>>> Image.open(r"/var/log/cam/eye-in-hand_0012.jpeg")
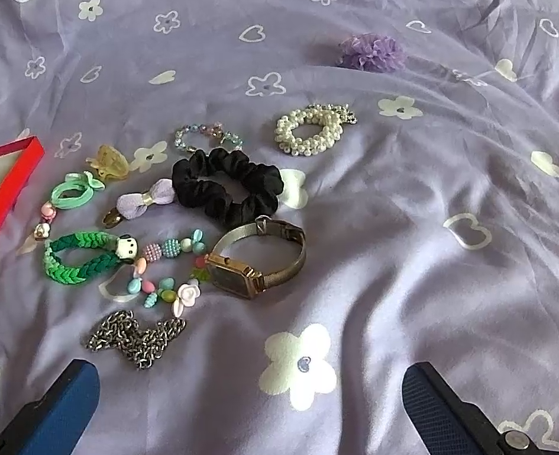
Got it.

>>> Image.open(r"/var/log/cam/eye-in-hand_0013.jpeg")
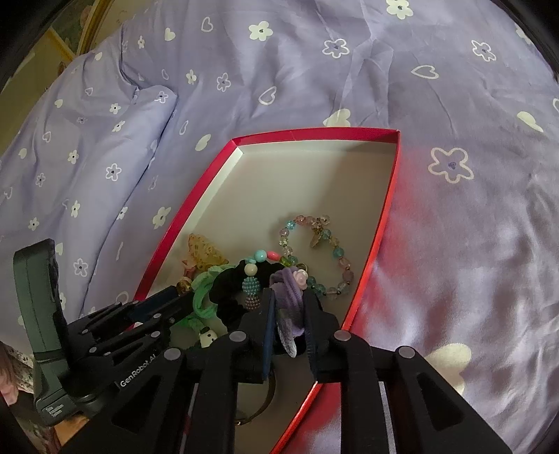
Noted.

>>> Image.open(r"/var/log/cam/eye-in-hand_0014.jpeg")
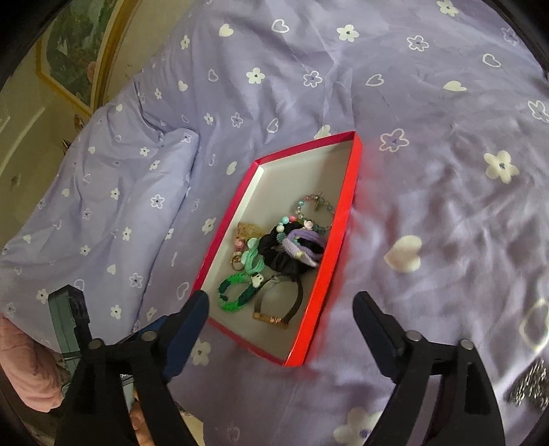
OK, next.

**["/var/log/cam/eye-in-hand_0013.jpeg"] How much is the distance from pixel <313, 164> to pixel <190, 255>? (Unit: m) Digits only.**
0.150

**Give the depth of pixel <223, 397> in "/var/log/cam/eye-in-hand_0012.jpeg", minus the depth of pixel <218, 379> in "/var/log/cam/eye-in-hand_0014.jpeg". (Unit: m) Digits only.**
-0.047

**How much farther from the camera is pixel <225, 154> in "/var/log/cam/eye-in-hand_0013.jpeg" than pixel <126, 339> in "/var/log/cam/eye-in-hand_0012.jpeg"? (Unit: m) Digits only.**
0.065

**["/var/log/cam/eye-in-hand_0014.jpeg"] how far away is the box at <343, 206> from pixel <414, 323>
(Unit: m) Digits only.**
0.133

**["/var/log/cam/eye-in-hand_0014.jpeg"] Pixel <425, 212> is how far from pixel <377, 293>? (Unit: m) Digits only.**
0.087

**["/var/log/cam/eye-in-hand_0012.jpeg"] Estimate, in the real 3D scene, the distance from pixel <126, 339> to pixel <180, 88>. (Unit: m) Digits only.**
0.309

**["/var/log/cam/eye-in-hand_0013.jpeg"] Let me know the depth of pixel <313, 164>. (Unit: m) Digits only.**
0.205

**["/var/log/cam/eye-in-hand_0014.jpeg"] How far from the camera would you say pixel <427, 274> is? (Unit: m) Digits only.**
0.132

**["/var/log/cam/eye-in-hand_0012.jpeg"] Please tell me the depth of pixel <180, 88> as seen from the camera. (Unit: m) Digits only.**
0.398

